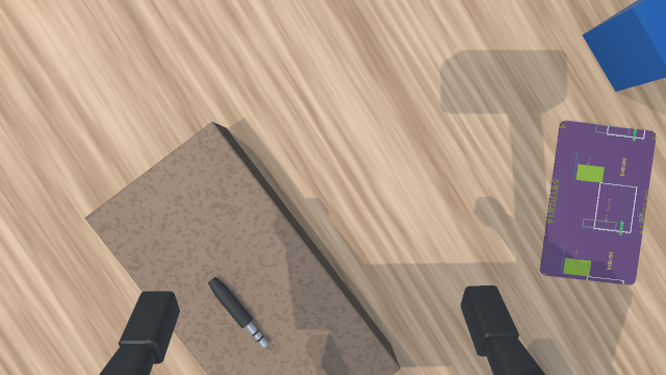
Relative to my fingertips, how far to the side is the plug, in inches? Just the number. Positive means right.
Answer: -1.6
How far does the TCP still need to travel forward to reach the level of the card, in inches? Just the number.
Answer: 3.8
Determine whether the box near (247, 251) or the block near (632, 44) is closer to the gripper's fingertip.
Answer: box
Lateral offset direction of the card relative to the TCP: left or right?
Answer: right
Work out how far left or right the spot at pixel (545, 234) is from the claw. In inches, please. Just the number. Use signs: + is right.
Answer: 4.9
Should you shift left or right to be lined up with the spot at pixel (123, 326)?
Answer: left
How far do I shift left or right to line up with the spot at pixel (315, 163), in inches? Just the number. Positive means right.
Answer: -0.1
Distance the end effector must still advance to draw level with the spot at pixel (123, 326), in inches? Just the number.
Answer: 2.5
